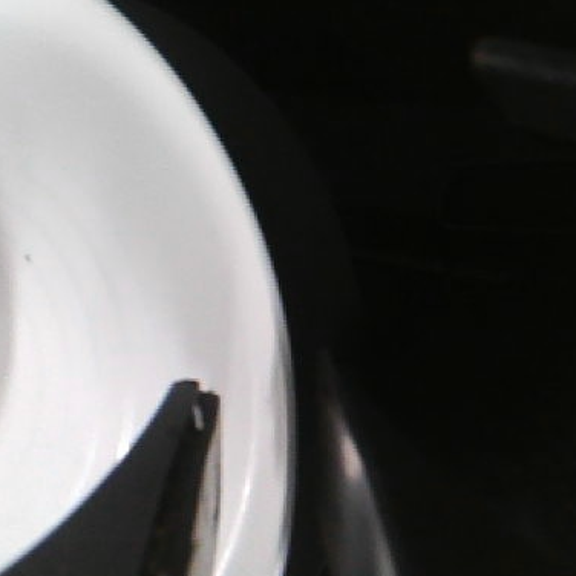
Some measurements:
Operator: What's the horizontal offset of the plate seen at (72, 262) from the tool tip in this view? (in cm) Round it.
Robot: 4 cm to the left
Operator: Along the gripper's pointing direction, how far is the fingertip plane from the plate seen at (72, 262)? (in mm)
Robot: 54 mm
